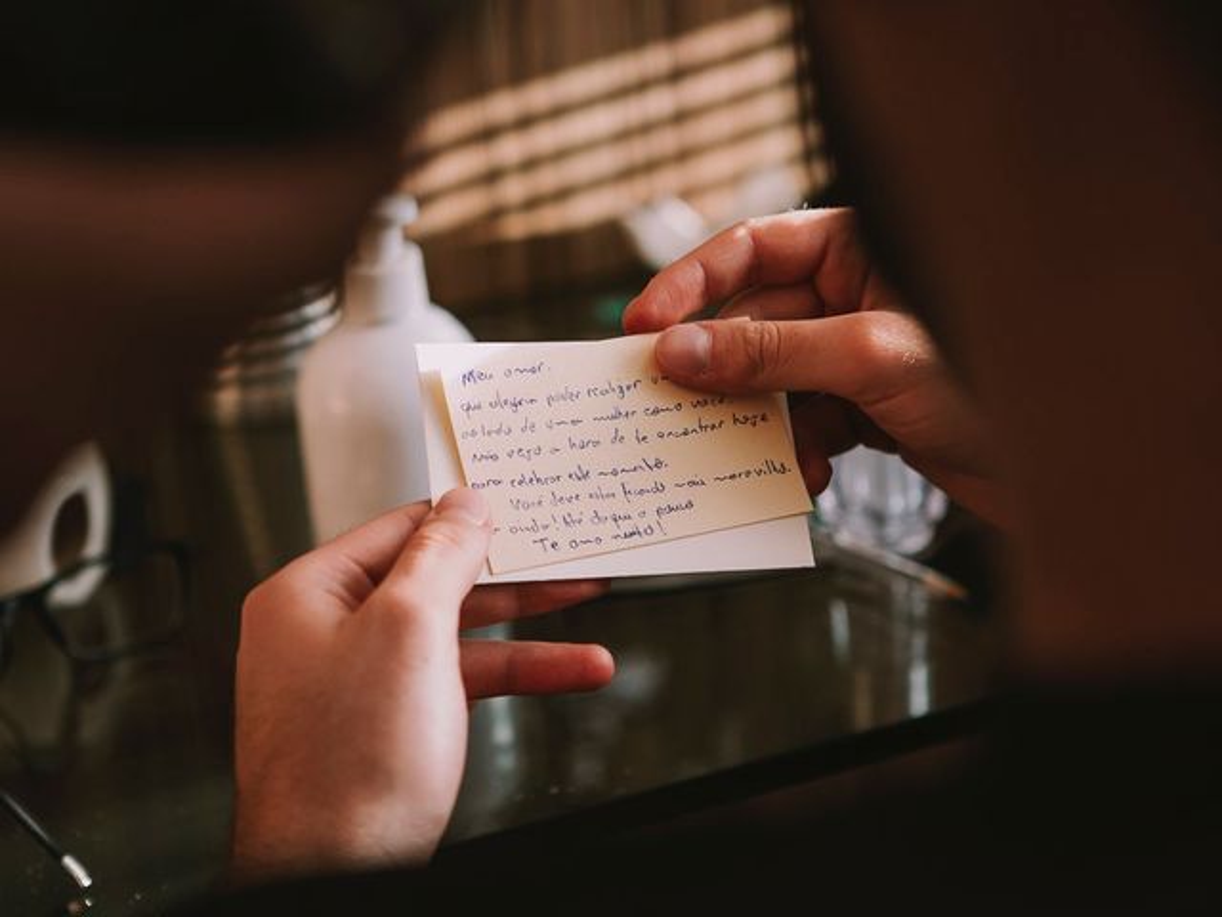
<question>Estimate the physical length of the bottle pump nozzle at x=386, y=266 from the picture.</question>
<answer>Measured along its longest side, the bottle pump nozzle at x=386, y=266 is about 0.058 m.</answer>
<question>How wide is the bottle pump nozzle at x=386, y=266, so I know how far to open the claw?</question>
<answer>The bottle pump nozzle at x=386, y=266 is roughly 0.034 m across.</answer>
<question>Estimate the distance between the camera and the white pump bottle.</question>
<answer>Measured from the camera, the white pump bottle is 0.907 m away.</answer>
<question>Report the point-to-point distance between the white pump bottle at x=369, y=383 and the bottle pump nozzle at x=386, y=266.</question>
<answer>Straight-line distance, the white pump bottle at x=369, y=383 to the bottle pump nozzle at x=386, y=266: 0.057 m.</answer>
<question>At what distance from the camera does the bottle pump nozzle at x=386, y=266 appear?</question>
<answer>From where the picture was taken, the bottle pump nozzle at x=386, y=266 is about 0.922 m away.</answer>
